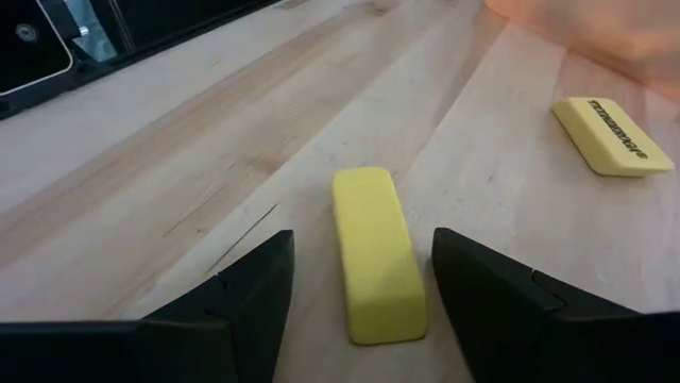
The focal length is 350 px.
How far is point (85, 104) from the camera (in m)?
0.178
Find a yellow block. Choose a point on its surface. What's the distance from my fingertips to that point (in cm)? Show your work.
Where the fingertips would meet: pixel (371, 247), depth ≈ 10.9 cm
Yellow block: pixel (384, 280), depth ≈ 9.2 cm
Forward = object depth − fingertip depth = 9.2 − 10.9 = -1.7 cm
Right of the fingertips ≈ 0.2 cm
Down from the fingertips ≈ 0.6 cm
Distance = √(forward² + right² + down²) = √((-1.7)² + 0.2² + 0.6²) = 1.8 cm
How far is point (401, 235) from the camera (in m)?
0.102
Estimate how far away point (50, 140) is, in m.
0.155
